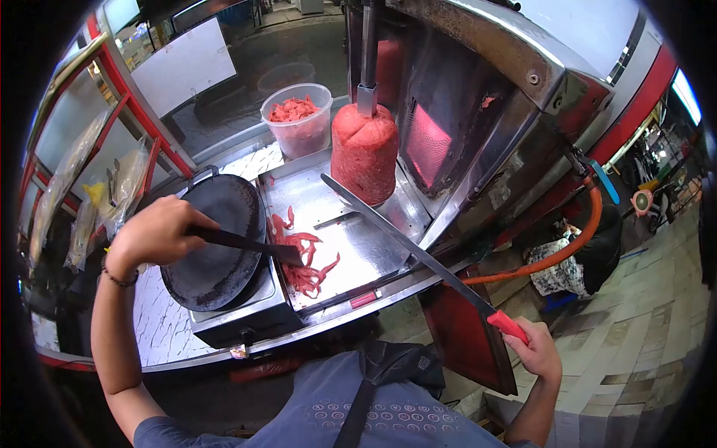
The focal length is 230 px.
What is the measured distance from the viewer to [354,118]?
1.007 feet

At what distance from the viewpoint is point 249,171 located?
68.7 centimetres

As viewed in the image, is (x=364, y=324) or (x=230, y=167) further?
(x=364, y=324)

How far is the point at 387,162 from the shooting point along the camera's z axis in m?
0.356

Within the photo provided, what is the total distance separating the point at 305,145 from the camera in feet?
2.097

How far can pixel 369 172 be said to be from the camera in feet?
1.191

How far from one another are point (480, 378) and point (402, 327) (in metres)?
0.831

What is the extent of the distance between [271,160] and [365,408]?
0.738 meters

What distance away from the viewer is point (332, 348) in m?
1.219

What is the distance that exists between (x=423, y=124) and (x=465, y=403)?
1.804 m

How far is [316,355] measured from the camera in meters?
1.132

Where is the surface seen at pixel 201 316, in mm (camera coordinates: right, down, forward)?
(-392, 198, 411)

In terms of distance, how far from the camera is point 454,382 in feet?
4.206

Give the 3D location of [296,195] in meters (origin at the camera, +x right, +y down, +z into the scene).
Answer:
(-0.197, -0.104, 0.617)

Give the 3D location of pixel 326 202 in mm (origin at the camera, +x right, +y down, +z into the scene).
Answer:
(-108, -79, 599)

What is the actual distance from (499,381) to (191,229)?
871 mm

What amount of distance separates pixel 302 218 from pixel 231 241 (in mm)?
231

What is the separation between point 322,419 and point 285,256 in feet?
1.189

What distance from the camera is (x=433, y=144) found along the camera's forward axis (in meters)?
0.405
